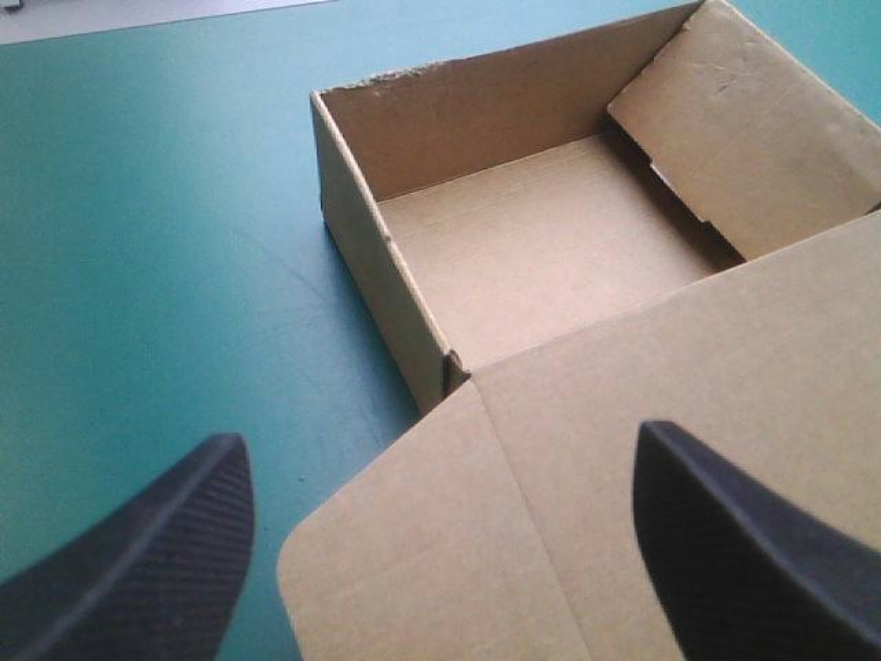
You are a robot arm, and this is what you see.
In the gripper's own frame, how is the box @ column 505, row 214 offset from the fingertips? 4.9 centimeters right; 3.9 centimeters down; 35.1 centimeters forward.
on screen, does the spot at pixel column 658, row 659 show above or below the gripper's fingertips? Below.
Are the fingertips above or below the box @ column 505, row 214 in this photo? Below.
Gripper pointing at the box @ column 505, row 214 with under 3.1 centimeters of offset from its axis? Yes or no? No.
